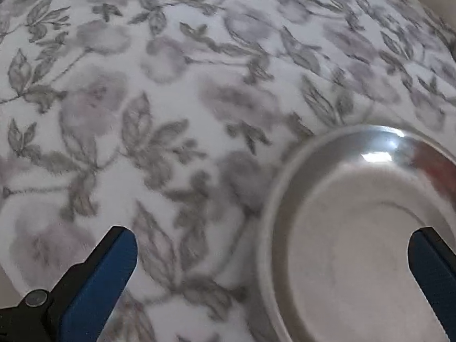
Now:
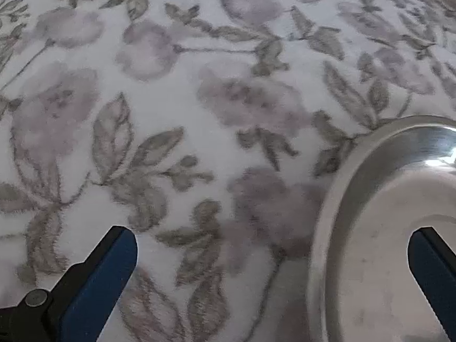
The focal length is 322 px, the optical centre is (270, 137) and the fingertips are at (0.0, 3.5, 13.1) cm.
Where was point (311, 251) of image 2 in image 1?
[260, 223]
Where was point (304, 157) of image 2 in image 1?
[275, 146]
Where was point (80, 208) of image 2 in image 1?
[110, 170]
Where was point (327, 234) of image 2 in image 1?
[272, 212]
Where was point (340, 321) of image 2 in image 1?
[287, 271]
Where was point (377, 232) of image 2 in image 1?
[326, 208]
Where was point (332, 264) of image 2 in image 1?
[281, 232]
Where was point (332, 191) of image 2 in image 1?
[279, 178]
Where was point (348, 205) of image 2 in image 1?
[297, 188]
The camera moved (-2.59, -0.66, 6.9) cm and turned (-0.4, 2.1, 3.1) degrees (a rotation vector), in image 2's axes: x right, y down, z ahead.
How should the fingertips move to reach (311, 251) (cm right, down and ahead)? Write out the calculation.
Same point in image 1: (260, 223)
Lens distortion: small
Corrected for the turn = (260, 223) rotated by (0.4, -2.1, -3.1) degrees = (253, 221)
Parallax in x = 253 - 311 = -58 px
Pixels from centre = 253 - 270 = -17 px
Depth = (focal length × move right - pixels from centre × move ahead) / parallax = (322 × (-2.59) - (-17) × 6.9) / (-58) = (-833.98 - (-117.3)) / (-58) = -716.68 / (-58) = 12.4 cm
Right of the camera ≈ 1.7 cm
Down from the camera ≈ 4.6 cm
Offset = (right, down, depth) - fingertips = (1.7, 4.6, 12.4) - (0.0, 3.5, 13.1) = (1.7, 1.1, -0.7) cm
Between the fingers? yes
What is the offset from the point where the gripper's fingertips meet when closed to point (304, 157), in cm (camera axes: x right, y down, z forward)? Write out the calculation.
Same point in image 1: (275, 146)
Lens distortion: small
Corrected for the turn = (275, 146) rotated by (0.4, -2.1, -3.1) degrees = (264, 144)
Parallax in x = 264 - 304 = -40 px
Pixels from centre = 264 - 270 = -6 px
Depth = (focal length × move right - pixels from centre × move ahead) / parallax = (322 × (-2.59) - (-6) × 6.9) / (-40) = (-833.98 - (-41.4)) / (-40) = -792.58 / (-40) = 19.8 cm
Right of the camera = (x - centre x) × depth / focal length = (304 - 270) × 19.8 / 322 = 2.1 cm
Down from the camera = (y - centre y) × depth / focal length = (157 - 137) × 19.8 / 322 = 1.2 cm
Offset = (right, down, depth) - fingertips = (2.1, 1.2, 19.8) - (0.0, 3.5, 13.1) = (2.1, -2.3, 6.7) cm
Between the fingers? no
